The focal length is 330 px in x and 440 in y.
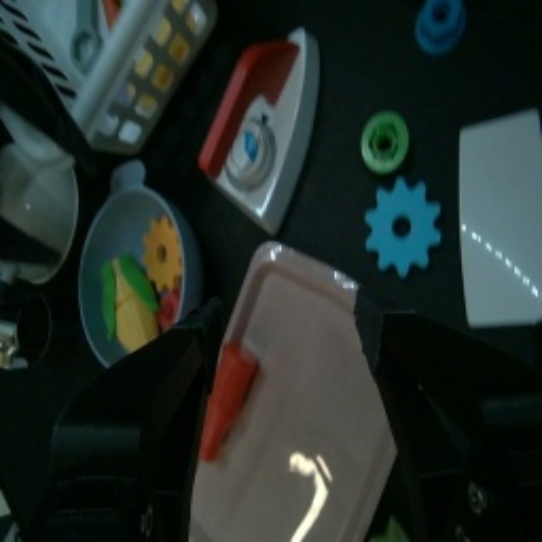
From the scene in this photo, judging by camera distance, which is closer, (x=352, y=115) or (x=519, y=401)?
(x=519, y=401)

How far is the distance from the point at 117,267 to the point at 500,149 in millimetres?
305

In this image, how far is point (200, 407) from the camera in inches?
4.55

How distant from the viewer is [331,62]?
0.268 metres

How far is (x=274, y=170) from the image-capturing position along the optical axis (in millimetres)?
256

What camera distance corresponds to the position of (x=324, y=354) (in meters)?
0.249

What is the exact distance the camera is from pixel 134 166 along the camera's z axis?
13.46 inches

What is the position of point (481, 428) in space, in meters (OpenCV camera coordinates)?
(0.045, 0.026, 0.070)

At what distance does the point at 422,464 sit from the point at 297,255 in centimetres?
16.7

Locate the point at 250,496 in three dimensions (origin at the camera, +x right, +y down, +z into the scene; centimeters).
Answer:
(-1.7, 13.5, 26.2)

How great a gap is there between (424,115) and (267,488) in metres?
0.239

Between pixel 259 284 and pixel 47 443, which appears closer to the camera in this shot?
pixel 259 284

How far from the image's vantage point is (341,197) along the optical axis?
0.839ft

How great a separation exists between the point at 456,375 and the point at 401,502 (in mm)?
176

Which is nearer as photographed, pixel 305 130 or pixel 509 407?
pixel 509 407

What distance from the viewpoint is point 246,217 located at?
0.943 ft

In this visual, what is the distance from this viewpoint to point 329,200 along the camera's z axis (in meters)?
0.259

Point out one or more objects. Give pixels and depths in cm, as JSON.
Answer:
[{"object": "tray", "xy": [295, 392], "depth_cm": 25.5}]
